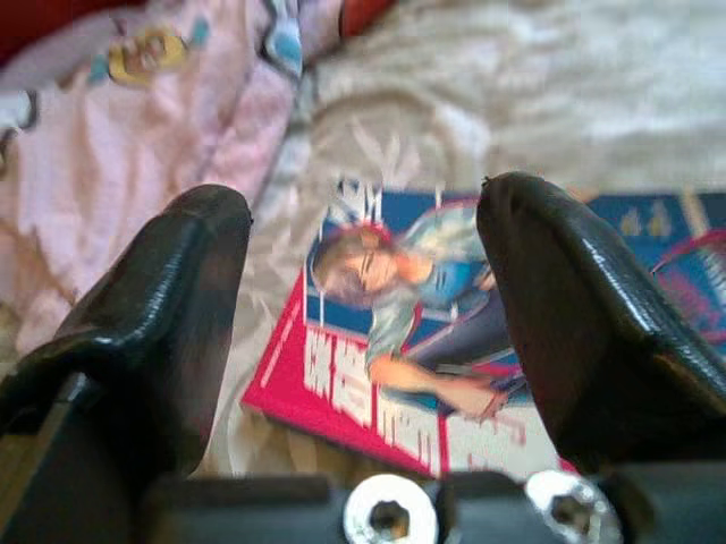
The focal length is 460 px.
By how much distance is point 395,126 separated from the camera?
1.094ft

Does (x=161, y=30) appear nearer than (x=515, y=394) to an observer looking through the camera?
No

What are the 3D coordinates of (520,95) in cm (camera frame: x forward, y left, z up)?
(30.5, -10.9, 11.6)

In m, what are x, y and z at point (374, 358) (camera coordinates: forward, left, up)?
(0.224, -0.008, -0.045)

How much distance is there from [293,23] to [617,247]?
0.40 meters

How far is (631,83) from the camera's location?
0.902 feet

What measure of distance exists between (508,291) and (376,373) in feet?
0.46

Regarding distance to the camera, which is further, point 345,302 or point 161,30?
point 161,30

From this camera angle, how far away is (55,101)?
43.6cm

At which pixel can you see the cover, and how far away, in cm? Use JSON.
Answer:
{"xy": [390, 353], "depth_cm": 22.3}

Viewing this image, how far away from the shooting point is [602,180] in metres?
0.24

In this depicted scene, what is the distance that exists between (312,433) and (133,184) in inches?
9.94

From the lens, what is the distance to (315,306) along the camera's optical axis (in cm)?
25.4

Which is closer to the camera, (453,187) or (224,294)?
(224,294)

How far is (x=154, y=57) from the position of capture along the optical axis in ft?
1.37

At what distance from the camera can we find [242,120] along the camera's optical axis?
1.174 feet

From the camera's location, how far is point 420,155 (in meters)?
0.31
